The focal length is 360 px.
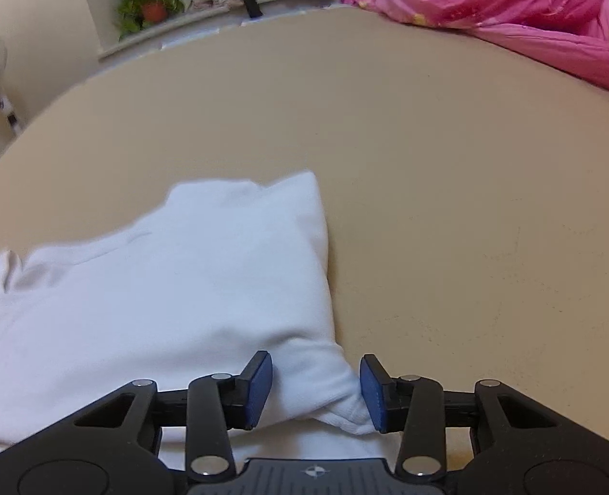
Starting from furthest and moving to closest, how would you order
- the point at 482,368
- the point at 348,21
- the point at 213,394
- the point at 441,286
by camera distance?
the point at 348,21
the point at 441,286
the point at 482,368
the point at 213,394

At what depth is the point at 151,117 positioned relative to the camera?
52.7 centimetres

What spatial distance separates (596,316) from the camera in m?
0.172

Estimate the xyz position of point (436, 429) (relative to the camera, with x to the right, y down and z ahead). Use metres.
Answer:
(0.029, 0.039, 0.067)

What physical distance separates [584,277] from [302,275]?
19.7 cm

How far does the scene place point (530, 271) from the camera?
8.17 inches

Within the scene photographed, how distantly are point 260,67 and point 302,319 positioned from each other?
0.594 m

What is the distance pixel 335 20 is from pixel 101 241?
36.70 inches

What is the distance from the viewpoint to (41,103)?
1578mm

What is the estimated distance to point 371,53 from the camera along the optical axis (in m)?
0.591

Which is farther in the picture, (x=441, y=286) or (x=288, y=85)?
(x=288, y=85)

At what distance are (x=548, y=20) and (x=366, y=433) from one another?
0.847 metres

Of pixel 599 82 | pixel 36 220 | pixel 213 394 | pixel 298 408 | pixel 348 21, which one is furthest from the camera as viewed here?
pixel 348 21

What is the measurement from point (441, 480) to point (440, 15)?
3.016 ft

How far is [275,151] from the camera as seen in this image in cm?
36.2

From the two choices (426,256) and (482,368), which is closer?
(482,368)

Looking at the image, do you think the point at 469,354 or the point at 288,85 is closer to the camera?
the point at 469,354

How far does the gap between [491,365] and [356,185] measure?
0.183 meters

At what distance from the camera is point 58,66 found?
1.500 meters

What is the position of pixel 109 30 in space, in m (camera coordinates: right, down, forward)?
(-1.147, -1.294, 1.596)

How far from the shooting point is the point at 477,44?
616mm

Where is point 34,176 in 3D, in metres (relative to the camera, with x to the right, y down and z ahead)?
(-0.482, -0.137, 0.501)

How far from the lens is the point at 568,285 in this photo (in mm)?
193
